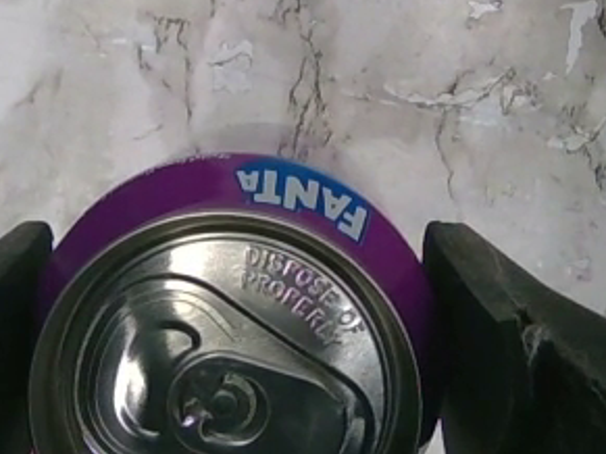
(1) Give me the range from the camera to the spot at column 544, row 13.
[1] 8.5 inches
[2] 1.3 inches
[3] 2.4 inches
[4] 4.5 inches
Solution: [1]
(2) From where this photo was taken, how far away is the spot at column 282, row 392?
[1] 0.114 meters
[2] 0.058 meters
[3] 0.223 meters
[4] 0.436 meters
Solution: [1]
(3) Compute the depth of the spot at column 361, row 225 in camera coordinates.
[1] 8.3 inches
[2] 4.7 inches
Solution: [2]
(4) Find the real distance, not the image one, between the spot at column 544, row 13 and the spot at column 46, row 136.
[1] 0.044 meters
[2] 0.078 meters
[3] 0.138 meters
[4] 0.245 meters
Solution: [3]
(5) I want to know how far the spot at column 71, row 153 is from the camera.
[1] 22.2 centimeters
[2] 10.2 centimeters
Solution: [1]
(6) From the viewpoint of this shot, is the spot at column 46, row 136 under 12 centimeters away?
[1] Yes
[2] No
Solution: [2]
